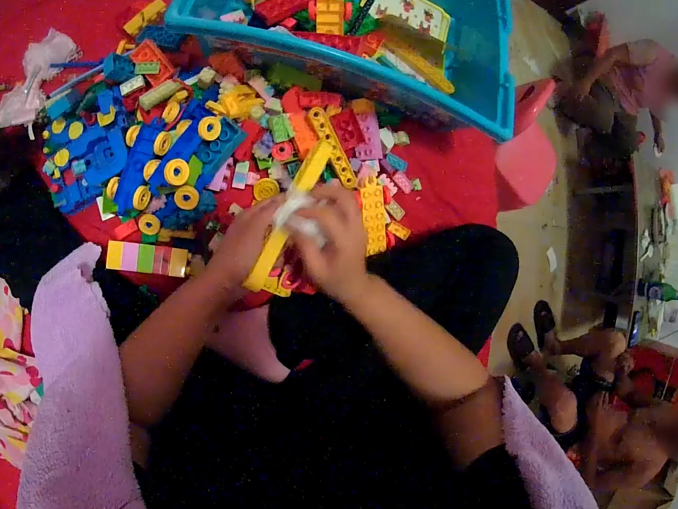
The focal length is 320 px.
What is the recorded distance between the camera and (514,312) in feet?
4.689

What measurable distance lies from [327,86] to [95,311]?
0.376 m

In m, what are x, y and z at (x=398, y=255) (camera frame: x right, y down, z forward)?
(0.087, 0.001, 0.461)

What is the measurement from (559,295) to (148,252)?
6.109 feet

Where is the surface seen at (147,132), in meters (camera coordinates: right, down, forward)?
(-0.212, -0.143, 0.299)

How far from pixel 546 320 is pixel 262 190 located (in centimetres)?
165.2

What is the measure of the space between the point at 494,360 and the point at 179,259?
4.964 feet

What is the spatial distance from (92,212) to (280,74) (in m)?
0.295

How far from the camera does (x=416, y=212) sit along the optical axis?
476 millimetres

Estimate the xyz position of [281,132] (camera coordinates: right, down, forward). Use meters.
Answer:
(-0.067, -0.148, 0.364)

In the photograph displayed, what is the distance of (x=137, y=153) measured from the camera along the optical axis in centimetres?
29.8

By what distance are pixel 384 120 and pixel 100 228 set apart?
1.354ft

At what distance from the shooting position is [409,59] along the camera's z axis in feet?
1.393

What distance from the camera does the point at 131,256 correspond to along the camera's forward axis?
30.1 cm

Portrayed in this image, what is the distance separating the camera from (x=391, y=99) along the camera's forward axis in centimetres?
38.5

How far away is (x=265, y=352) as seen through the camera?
392 millimetres

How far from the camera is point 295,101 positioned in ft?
1.186

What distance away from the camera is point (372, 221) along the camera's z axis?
42.6 centimetres
